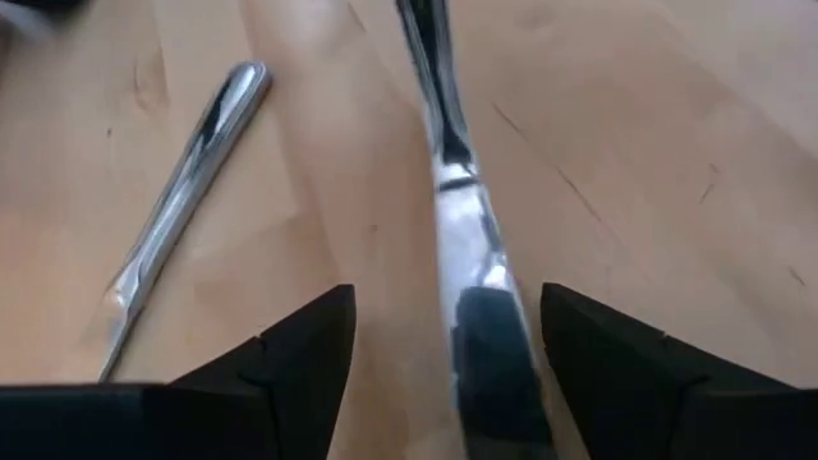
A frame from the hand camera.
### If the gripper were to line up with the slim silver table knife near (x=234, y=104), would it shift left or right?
left

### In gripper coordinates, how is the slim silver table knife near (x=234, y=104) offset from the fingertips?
84 mm left, 48 mm up, 81 mm forward

